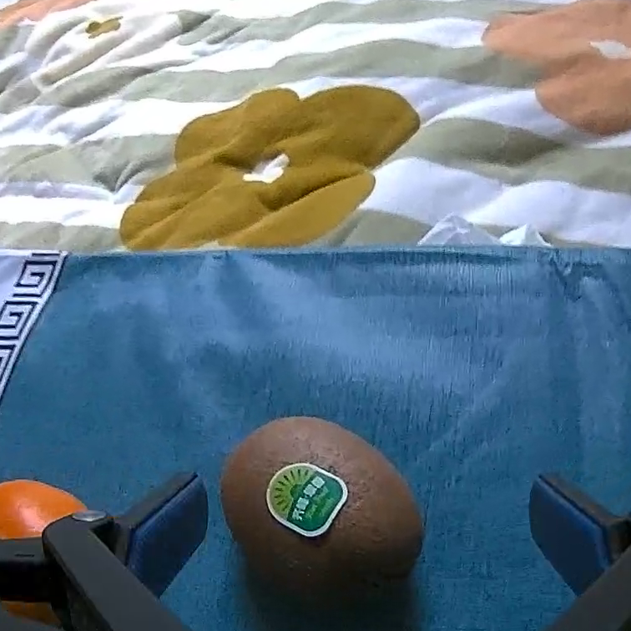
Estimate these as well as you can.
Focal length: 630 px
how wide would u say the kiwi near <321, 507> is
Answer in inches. Maybe 2.0 inches.
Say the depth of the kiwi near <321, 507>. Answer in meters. Approximately 0.158 meters.
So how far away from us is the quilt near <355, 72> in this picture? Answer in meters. About 0.640 meters.
